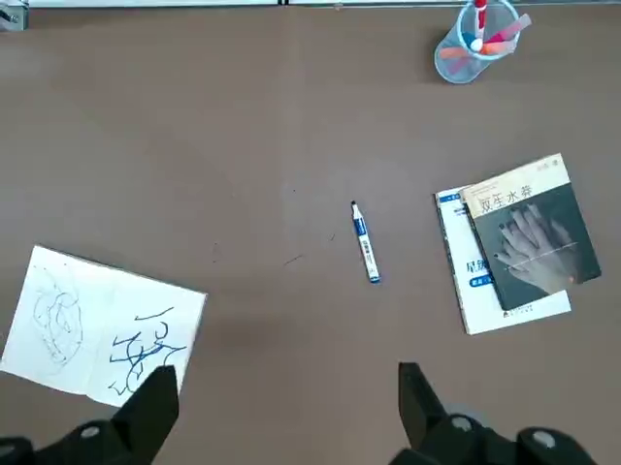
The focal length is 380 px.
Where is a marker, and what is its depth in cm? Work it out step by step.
Pixel: (359, 222)
Edge pixels: (354, 201), (375, 283)
Apparent span = sqrt((375 - 354)^2 + (283 - 201)^2) = 85 px
Physical span ≈ 13.7 cm
Distance from the camera = focal length * physical span / apparent span = 380 * 13.7 / 85 = 61.2 cm
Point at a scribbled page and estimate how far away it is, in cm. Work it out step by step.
Pixel: (61, 319)
Edge pixels: (42, 383), (78, 259)
Apparent span = sqrt((78 - 42)^2 + (383 - 259)^2) = 129 px
Physical span ≈ 21.1 cm
Distance from the camera = focal length * physical span / apparent span = 380 * 21.1 / 129 = 62.2 cm
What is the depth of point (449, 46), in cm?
56.2
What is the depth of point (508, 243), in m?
0.59
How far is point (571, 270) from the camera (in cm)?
59.5
